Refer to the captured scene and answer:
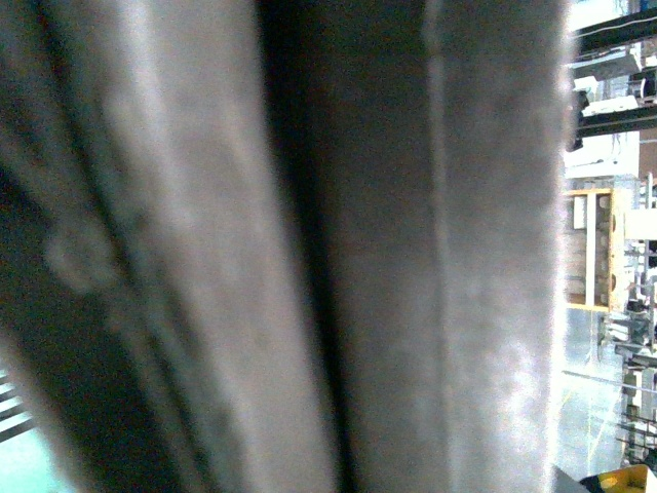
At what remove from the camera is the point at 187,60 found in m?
0.055
